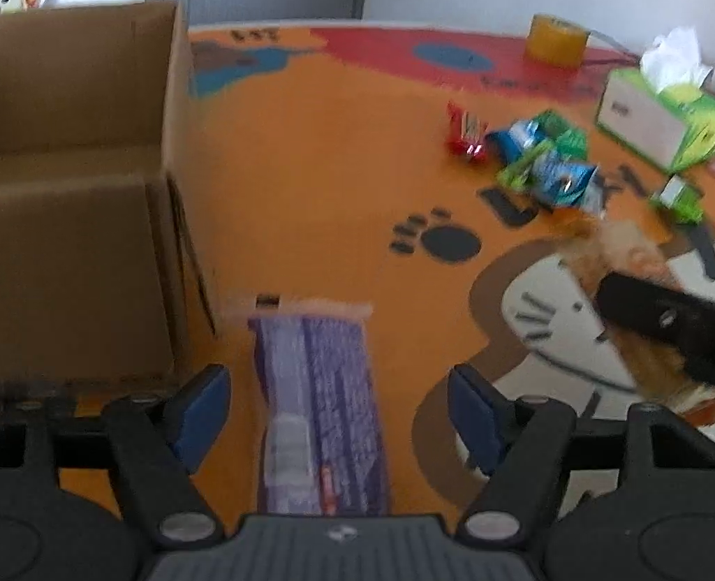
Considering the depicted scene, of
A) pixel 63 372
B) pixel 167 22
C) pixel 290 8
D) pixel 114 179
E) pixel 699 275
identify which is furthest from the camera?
pixel 290 8

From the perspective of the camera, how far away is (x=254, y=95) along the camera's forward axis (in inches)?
15.42

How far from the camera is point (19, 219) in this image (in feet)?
0.377

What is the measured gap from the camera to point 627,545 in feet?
0.180

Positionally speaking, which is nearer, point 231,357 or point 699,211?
point 231,357

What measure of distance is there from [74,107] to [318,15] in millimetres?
1880

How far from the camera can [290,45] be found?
495 millimetres

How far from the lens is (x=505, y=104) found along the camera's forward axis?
0.449 m

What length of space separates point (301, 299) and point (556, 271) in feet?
0.470

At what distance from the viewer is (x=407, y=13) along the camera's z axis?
160.1 centimetres

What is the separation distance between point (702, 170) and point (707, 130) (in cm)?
5.1

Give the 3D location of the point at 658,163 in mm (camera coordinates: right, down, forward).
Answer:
(268, -107, 398)

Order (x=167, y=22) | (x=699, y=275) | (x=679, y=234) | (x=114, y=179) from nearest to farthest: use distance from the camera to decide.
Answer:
(x=114, y=179) → (x=167, y=22) → (x=699, y=275) → (x=679, y=234)

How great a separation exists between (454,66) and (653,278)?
1.324 ft

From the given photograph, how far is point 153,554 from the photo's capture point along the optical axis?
5.7 centimetres

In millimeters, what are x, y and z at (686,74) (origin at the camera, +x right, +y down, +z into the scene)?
(320, -201, 398)

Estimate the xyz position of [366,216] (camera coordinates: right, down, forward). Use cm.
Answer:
(0.5, -4.1, 29.1)

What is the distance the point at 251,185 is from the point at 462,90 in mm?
256

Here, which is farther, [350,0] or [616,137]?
[350,0]

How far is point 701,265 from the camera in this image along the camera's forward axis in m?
0.304

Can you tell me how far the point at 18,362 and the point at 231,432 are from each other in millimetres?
81

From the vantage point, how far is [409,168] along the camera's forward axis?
1.103 feet
